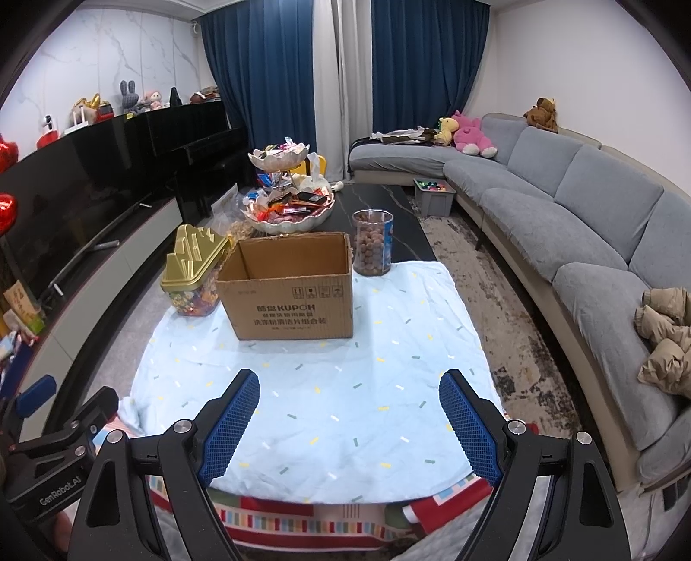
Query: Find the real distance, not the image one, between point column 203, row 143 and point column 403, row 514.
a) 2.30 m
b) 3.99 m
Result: a
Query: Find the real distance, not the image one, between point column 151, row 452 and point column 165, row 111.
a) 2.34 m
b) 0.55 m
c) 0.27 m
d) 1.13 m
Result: a
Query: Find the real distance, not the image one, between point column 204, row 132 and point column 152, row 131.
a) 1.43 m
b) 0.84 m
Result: b
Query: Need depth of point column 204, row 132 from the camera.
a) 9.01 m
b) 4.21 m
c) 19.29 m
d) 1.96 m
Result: d
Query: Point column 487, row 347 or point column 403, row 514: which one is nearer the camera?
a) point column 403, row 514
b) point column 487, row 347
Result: a
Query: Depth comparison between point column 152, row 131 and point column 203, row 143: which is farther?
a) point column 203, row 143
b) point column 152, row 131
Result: a
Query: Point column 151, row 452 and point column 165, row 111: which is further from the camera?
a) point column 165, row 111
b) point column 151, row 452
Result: a
